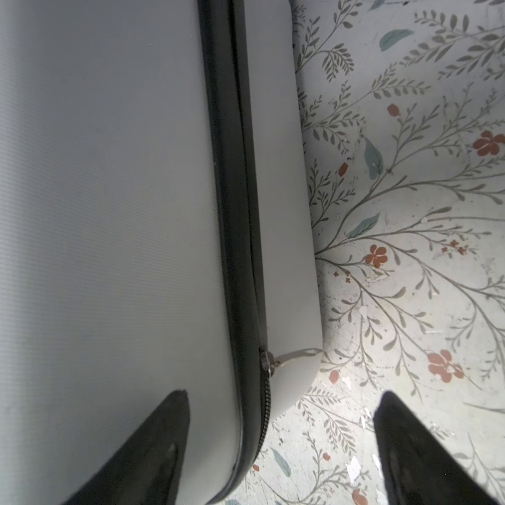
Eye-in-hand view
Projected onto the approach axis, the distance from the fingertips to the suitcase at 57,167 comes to 0.020 meters.
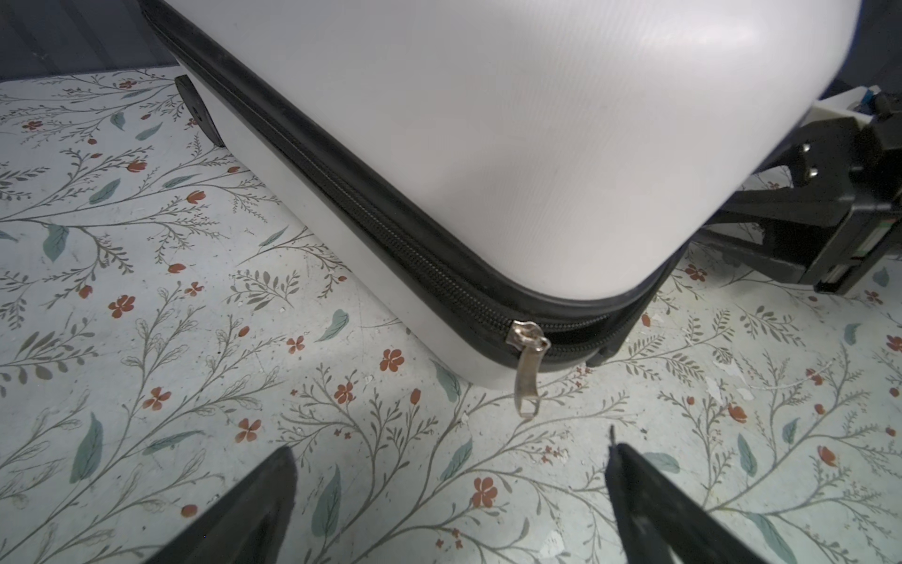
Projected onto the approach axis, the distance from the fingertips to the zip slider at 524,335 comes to 0.033 meters.
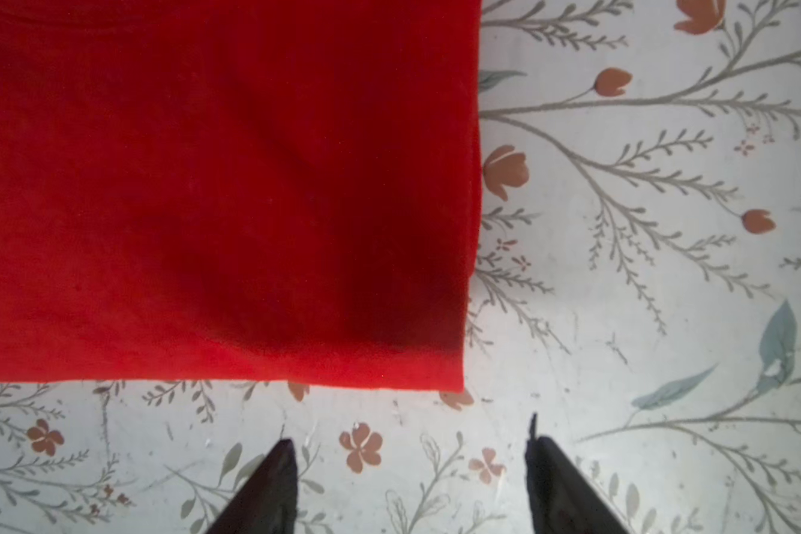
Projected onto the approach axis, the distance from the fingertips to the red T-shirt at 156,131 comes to 0.068 meters.
